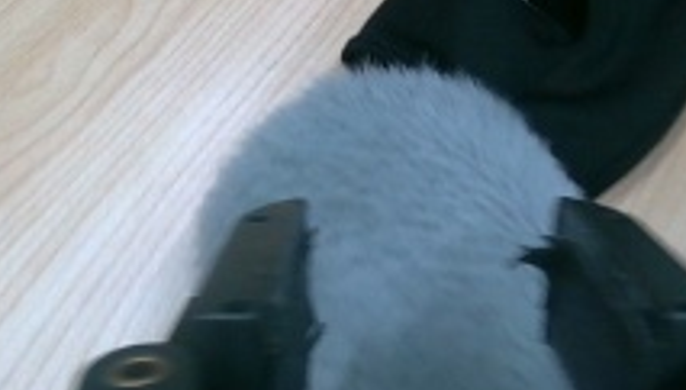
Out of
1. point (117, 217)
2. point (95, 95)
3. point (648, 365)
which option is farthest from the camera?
point (95, 95)

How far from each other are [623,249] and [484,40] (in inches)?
5.13

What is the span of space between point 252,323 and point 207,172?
13.4 centimetres

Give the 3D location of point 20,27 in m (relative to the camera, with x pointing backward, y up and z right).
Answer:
(-0.234, 0.052, -0.102)

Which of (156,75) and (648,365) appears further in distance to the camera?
(156,75)

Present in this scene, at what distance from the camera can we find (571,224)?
0.106 meters

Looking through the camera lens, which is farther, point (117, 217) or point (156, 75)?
point (156, 75)

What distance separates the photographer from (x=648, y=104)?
204 millimetres

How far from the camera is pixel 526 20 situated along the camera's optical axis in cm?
21.7

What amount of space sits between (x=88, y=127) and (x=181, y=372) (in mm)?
159

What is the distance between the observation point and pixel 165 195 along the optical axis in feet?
0.671

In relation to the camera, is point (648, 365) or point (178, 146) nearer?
point (648, 365)

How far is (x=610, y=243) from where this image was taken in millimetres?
95

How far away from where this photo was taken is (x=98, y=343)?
183 mm

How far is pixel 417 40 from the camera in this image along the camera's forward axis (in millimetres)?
209

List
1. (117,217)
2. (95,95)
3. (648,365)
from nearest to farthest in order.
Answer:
(648,365)
(117,217)
(95,95)

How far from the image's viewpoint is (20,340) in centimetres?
18.3

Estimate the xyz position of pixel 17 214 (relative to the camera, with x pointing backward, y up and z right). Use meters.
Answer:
(-0.201, -0.006, -0.091)

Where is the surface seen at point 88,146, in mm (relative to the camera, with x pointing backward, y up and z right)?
(-212, 14, -74)

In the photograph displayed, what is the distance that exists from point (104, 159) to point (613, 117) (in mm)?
147

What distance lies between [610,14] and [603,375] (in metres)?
0.164

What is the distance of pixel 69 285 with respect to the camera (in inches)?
7.51

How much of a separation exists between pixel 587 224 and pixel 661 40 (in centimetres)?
14.1
